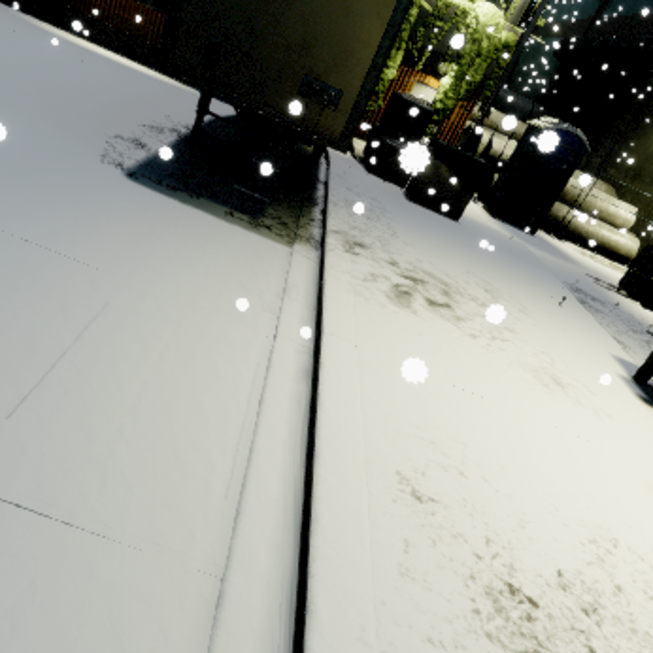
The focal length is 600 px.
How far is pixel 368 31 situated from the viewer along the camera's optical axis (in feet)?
25.2

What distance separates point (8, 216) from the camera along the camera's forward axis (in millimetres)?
5746

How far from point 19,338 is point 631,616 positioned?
4554 mm

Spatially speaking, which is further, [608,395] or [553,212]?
[553,212]

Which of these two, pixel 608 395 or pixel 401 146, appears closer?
pixel 608 395

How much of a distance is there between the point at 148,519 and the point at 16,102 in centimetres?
825

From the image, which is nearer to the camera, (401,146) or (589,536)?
(589,536)

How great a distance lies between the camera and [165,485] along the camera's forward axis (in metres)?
3.51

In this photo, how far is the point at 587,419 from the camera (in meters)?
6.83

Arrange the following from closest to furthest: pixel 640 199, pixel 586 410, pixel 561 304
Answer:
pixel 586 410 → pixel 561 304 → pixel 640 199

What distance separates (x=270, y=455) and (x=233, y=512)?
595mm

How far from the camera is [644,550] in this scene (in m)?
4.80

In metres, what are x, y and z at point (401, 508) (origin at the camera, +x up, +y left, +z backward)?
(-1.20, -0.47, -3.88)

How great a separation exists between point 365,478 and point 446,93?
808 inches

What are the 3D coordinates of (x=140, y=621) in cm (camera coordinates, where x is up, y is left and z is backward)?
(-141, 88, -268)

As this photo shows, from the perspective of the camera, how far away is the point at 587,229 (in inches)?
829

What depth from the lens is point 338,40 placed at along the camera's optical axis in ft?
25.2

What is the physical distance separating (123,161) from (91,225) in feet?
9.19

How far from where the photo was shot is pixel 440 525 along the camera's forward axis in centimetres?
392

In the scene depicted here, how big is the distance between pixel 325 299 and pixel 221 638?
14.0 feet

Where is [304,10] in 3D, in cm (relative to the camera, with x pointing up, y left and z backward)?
(369, 30, -757)

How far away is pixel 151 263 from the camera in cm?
620

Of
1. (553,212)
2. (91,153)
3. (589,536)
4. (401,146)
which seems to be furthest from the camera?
(553,212)
